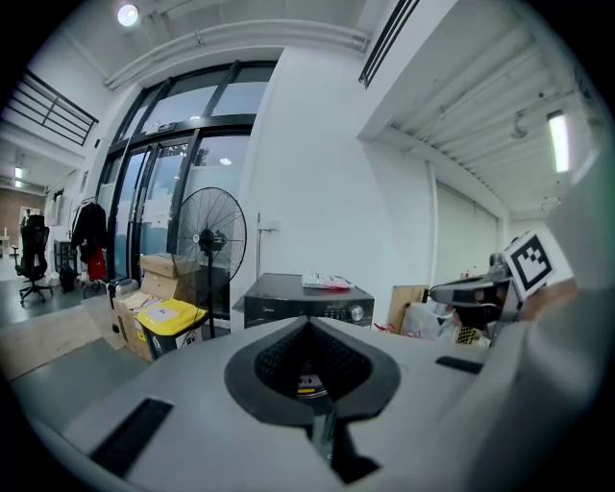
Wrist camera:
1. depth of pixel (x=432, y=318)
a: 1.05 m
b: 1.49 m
a
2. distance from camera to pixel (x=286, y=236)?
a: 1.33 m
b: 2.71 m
a
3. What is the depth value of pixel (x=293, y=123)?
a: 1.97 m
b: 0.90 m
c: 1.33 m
c
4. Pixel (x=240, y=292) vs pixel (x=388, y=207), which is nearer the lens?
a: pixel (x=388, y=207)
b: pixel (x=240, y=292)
b
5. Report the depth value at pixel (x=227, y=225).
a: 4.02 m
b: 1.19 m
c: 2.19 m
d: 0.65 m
b
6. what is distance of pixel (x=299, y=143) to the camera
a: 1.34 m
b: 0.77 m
a
